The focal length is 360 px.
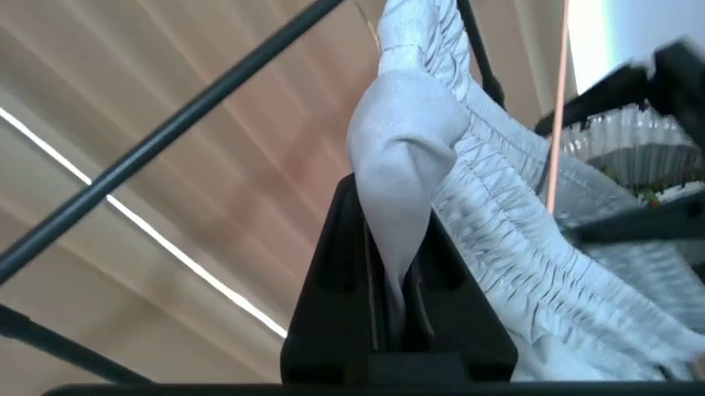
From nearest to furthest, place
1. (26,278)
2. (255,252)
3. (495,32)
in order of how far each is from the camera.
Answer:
(26,278) < (255,252) < (495,32)

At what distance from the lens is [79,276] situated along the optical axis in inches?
24.40

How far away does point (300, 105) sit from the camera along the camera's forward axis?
75.8cm

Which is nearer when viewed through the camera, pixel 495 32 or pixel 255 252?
pixel 255 252

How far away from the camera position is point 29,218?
554mm

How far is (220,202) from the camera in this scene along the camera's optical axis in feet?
2.339

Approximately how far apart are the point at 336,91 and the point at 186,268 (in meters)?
0.492

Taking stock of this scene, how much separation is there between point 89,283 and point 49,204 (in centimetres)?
15.5

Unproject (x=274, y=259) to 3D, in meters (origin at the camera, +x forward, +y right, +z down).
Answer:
(0.818, -0.170, 0.138)

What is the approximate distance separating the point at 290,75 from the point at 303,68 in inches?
1.23

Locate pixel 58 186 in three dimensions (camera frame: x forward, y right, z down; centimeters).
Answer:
(57.5, -47.2, -2.0)

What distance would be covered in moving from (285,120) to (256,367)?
61.4 cm

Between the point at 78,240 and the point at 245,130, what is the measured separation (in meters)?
0.347

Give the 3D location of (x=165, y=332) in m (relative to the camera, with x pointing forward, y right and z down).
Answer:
(0.731, -0.378, 0.277)

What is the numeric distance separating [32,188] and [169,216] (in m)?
0.201

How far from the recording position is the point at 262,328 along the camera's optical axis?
2.864ft

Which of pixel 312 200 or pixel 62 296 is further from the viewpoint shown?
pixel 312 200

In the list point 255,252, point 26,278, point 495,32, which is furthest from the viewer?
point 495,32

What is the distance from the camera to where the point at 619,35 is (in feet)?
4.046

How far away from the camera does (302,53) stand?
723 millimetres

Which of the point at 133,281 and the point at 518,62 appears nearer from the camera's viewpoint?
the point at 133,281

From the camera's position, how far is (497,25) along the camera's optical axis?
1.009 m

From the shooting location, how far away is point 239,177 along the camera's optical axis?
72.1 centimetres
